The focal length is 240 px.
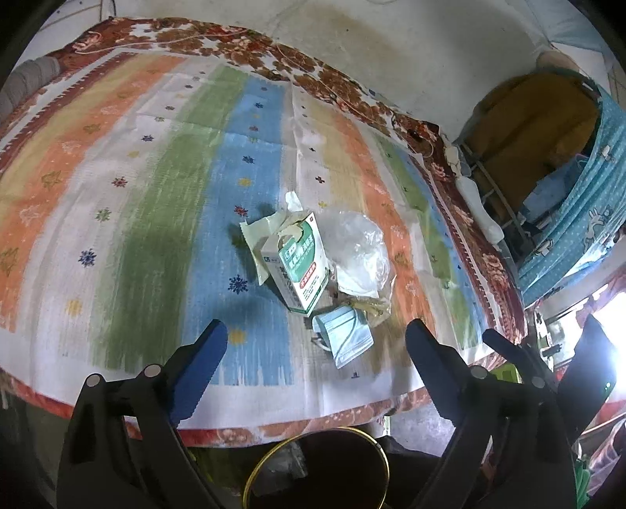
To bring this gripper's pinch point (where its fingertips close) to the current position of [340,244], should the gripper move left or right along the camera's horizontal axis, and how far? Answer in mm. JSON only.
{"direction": "right", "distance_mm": 29}

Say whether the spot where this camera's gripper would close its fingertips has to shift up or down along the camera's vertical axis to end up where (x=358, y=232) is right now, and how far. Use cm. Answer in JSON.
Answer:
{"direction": "up", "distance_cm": 6.7}

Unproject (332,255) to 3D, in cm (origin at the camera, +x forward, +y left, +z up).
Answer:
(30.6, -1.9, 0.5)

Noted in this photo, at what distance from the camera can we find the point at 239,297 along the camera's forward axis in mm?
257

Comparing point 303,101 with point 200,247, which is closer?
point 200,247

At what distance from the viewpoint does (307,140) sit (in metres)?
0.504

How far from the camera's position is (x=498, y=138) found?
90.9 cm

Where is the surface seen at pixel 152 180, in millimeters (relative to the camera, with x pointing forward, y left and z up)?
(264, 229, 109)

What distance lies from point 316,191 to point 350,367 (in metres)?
0.302

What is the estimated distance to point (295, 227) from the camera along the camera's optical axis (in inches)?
9.55

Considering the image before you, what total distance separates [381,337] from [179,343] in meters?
0.270

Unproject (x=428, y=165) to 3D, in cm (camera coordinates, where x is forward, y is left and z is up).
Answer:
(98.5, -52.2, 43.7)

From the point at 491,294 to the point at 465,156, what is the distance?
935 millimetres

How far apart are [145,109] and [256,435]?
56.2 cm

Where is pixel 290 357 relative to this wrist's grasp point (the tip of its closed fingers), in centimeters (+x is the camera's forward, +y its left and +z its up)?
(12.2, 2.9, -7.5)

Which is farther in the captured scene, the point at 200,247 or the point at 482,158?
the point at 482,158

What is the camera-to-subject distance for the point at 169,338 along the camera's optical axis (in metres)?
0.195

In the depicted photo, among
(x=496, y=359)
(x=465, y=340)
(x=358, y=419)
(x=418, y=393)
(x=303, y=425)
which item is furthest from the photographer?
(x=496, y=359)

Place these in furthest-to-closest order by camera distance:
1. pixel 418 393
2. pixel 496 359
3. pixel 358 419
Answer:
pixel 496 359
pixel 418 393
pixel 358 419

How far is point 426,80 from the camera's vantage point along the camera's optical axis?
0.886 metres

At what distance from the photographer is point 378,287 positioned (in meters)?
0.304

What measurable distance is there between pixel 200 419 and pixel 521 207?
1.332 metres

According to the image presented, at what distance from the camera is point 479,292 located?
616mm

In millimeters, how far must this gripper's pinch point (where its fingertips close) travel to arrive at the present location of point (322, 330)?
144

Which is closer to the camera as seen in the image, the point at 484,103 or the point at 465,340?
the point at 465,340

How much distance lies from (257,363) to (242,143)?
368mm

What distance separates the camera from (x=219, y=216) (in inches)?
11.66
